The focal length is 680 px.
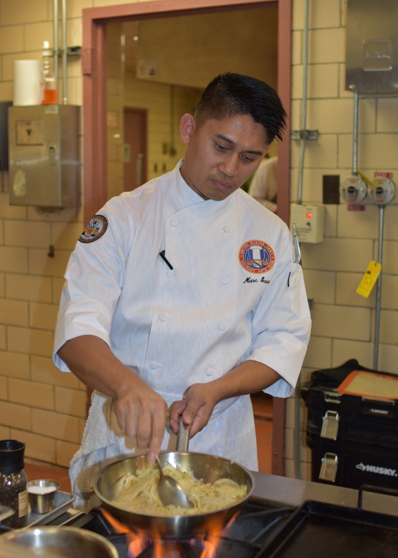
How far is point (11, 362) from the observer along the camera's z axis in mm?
4324

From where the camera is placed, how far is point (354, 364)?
325 centimetres

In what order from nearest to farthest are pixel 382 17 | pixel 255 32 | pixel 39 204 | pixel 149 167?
pixel 382 17 < pixel 39 204 < pixel 255 32 < pixel 149 167

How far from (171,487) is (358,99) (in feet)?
7.69

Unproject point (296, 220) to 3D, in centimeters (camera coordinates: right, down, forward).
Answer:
(47, -28, 327)

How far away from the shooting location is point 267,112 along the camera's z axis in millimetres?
1736

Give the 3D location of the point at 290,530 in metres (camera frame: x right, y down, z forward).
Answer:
(0.18, 0.48, 1.32)

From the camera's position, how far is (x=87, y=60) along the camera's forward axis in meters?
3.82

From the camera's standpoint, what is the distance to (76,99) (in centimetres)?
391

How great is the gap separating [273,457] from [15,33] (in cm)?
285

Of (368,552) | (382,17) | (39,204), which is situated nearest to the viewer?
(368,552)

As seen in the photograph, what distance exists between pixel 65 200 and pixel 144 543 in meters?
2.88

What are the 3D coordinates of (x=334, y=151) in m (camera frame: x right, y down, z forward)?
(0.65, -0.61, 3.28)

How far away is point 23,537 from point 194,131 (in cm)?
111

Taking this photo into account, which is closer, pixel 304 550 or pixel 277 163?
pixel 304 550

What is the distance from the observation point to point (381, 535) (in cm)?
132

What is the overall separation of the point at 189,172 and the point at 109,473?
34.4 inches

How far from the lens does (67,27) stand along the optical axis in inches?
154

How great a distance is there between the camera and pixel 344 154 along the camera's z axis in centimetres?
326

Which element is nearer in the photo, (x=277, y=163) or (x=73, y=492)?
(x=73, y=492)

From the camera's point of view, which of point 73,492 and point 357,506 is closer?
point 357,506

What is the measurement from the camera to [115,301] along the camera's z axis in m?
1.81

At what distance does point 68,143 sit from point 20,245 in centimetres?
76
